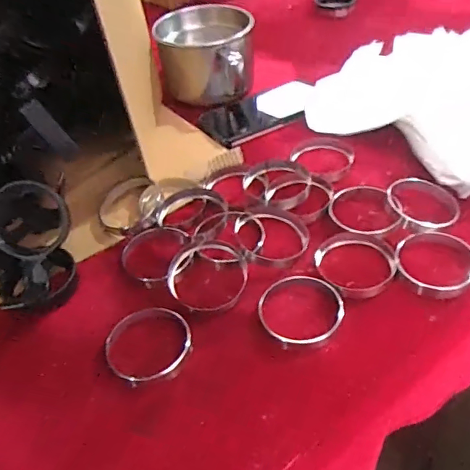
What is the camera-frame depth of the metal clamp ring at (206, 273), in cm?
43.4
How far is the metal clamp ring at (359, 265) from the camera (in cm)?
43.4
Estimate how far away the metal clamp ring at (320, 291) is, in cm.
40.5
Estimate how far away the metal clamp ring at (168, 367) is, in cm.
39.4
